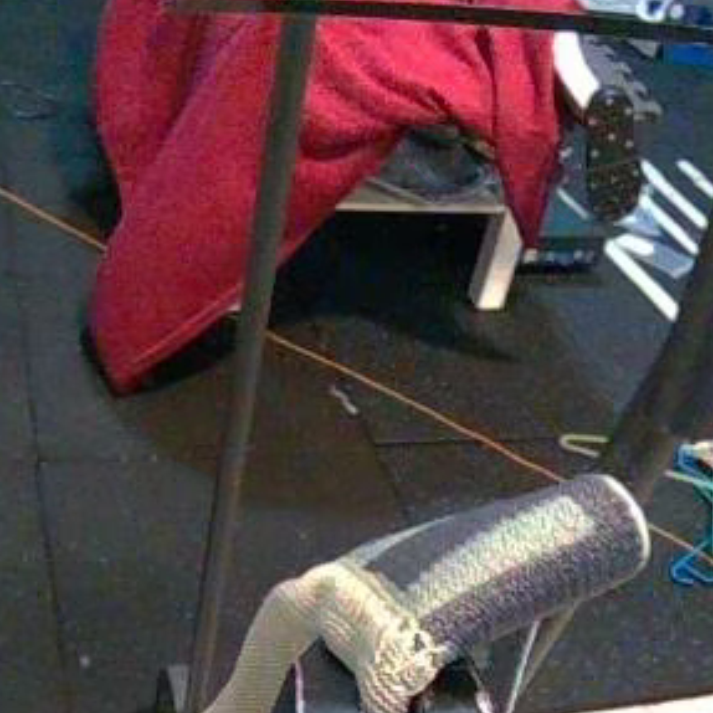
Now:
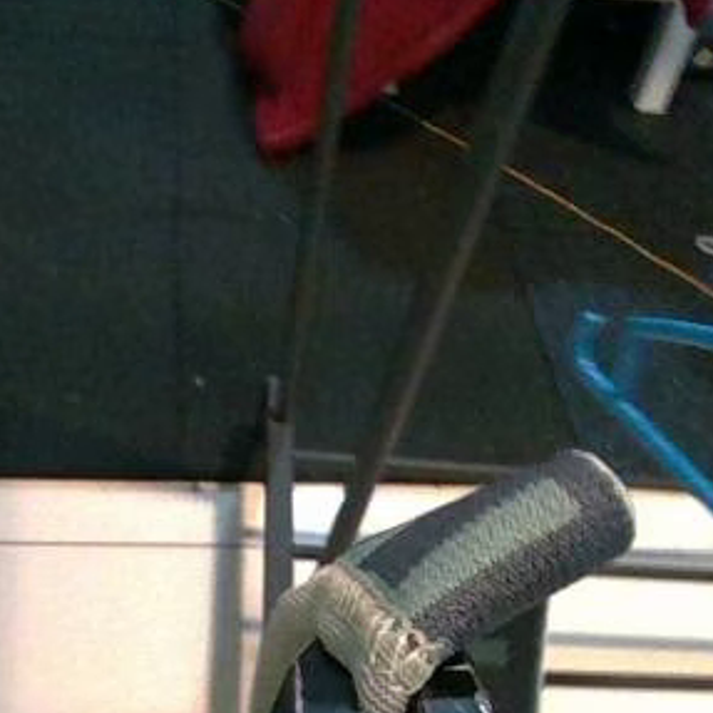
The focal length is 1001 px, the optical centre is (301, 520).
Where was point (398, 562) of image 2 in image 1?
on the gripper
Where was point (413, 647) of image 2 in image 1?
moved
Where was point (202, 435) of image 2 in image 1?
out of view
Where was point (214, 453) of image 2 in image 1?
out of view
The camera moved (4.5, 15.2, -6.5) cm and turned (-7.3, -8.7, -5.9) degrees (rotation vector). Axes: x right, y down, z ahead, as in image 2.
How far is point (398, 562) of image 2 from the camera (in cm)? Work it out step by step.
Same point in image 1: it moves with the camera, so can't triangulate
Estimated depth ≈ 9.2 cm
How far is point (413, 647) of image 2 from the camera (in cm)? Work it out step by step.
Same point in image 1: it moved, so can't triangulate
Estimated depth ≈ 8.7 cm
